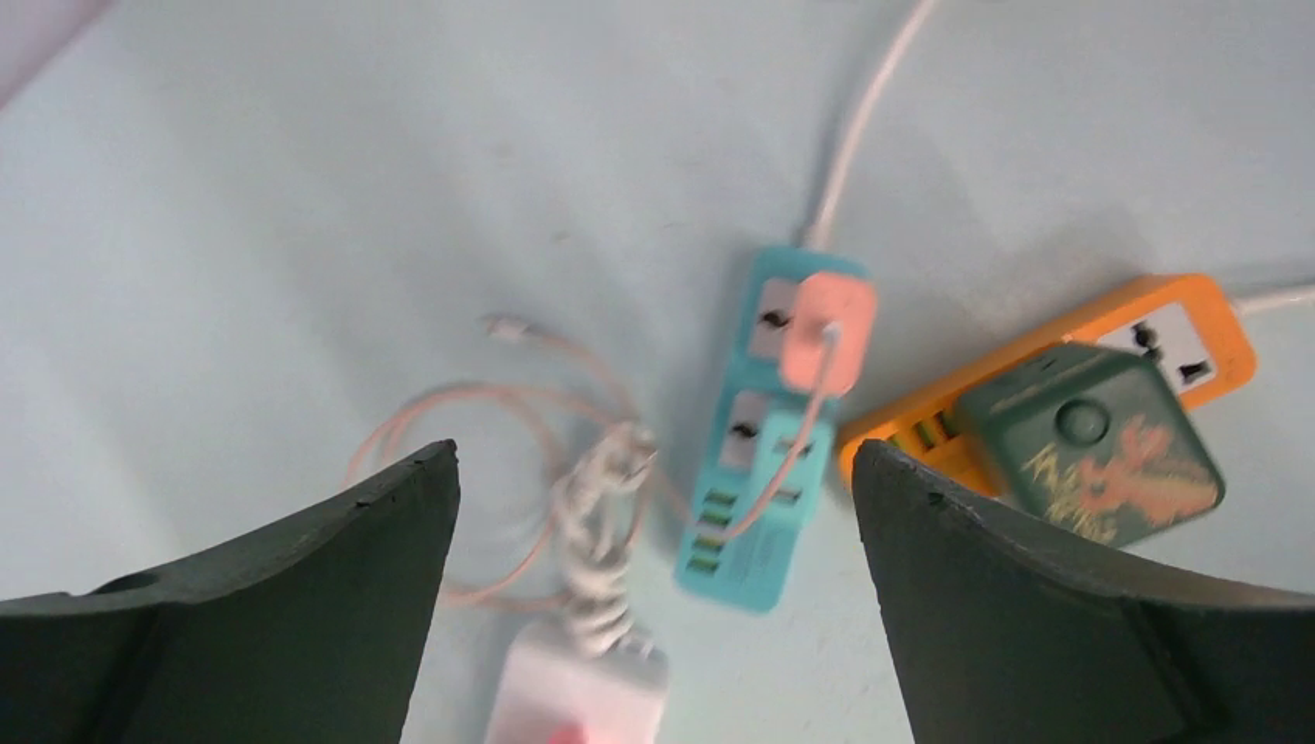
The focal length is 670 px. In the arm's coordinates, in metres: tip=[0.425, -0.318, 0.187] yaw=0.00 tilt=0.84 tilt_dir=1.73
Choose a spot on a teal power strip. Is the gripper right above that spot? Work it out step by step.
Teal power strip: pixel (732, 572)
Where the gripper would land: (715, 401)
Gap right in the image ~ 0.007 m
Gap up in the image ~ -0.076 m
Image right, in the arm's axes = (cos(yaw), sin(yaw)) = (cos(0.00), sin(0.00)) = (1.000, 0.000)
Image up, in the arm's axes = (-sin(yaw), cos(yaw)) = (0.000, 1.000)
Move = gap right * image right + gap up * image up = 0.007 * (1.000, 0.000) + (-0.076) * (0.000, 1.000) = (0.007, -0.076) m
Goal = tip + move = (0.425, -0.318) + (0.007, -0.076) = (0.432, -0.394) m
Length of the move = sqrt(0.007**2 + (-0.076)**2) = 0.076 m
Lined up (within 0.02 m)? 0.076 >= 0.02, so no
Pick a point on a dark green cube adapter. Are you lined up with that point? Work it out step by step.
Dark green cube adapter: pixel (1075, 419)
Where the gripper would land: (715, 401)
Gap right in the image ~ 0.119 m
Gap up in the image ~ 0.001 m
Image right, in the arm's axes = (cos(yaw), sin(yaw)) = (cos(0.00), sin(0.00)) = (1.000, 0.000)
Image up, in the arm's axes = (-sin(yaw), cos(yaw)) = (0.000, 1.000)
Move = gap right * image right + gap up * image up = 0.119 * (1.000, 0.000) + 0.001 * (0.000, 1.000) = (0.119, 0.001) m
Goal = tip + move = (0.425, -0.318) + (0.119, 0.001) = (0.544, -0.317) m
Length of the move = sqrt(0.119**2 + 0.001**2) = 0.119 m
Lined up (within 0.02 m)? 0.119 >= 0.02, so no
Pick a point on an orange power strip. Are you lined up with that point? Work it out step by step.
Orange power strip: pixel (1166, 316)
Where the gripper would land: (715, 401)
Gap right in the image ~ 0.175 m
Gap up in the image ~ 0.035 m
Image right, in the arm's axes = (cos(yaw), sin(yaw)) = (cos(0.00), sin(0.00)) = (1.000, 0.000)
Image up, in the arm's axes = (-sin(yaw), cos(yaw)) = (0.000, 1.000)
Move = gap right * image right + gap up * image up = 0.175 * (1.000, 0.000) + 0.035 * (0.000, 1.000) = (0.175, 0.035) m
Goal = tip + move = (0.425, -0.318) + (0.175, 0.035) = (0.600, -0.283) m
Length of the move = sqrt(0.175**2 + 0.035**2) = 0.178 m
Lined up (within 0.02 m)? 0.178 >= 0.02, so no
